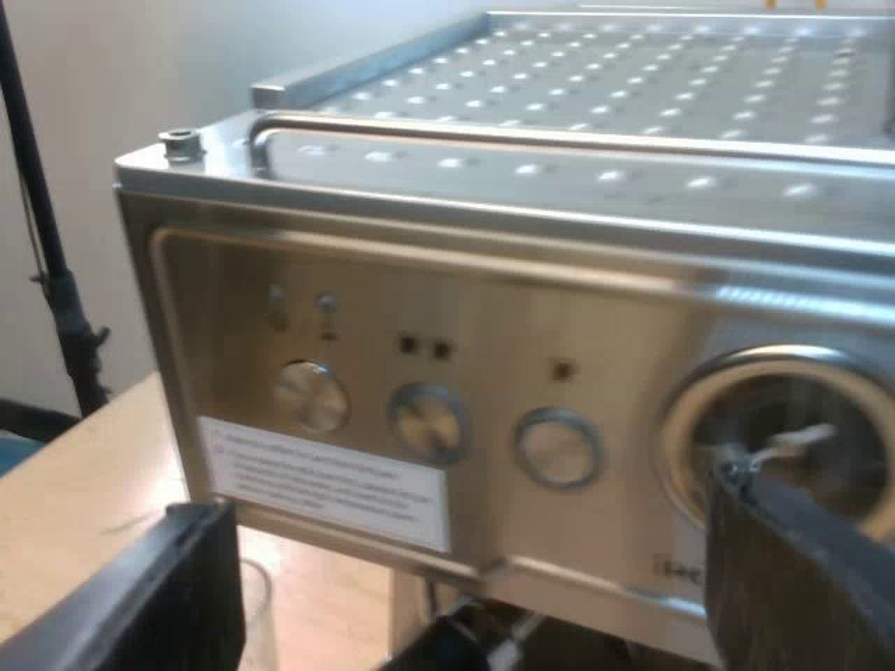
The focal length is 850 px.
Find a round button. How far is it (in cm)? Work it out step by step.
Position in the image: (309, 392)
Opposite edges: (286, 367), (339, 426)
Apparent size = sqrt((339 - 286)**2 + (426 - 367)**2) = 79 px
Actual size ~ 1.9 cm
Distance = focal length * actual size / apparent size = 850 * 1.9 / 79 = 20.4 cm
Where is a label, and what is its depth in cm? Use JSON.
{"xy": [368, 492], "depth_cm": 20.7}
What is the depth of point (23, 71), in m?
1.37
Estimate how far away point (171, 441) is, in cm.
66.9
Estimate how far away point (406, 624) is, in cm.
43.2
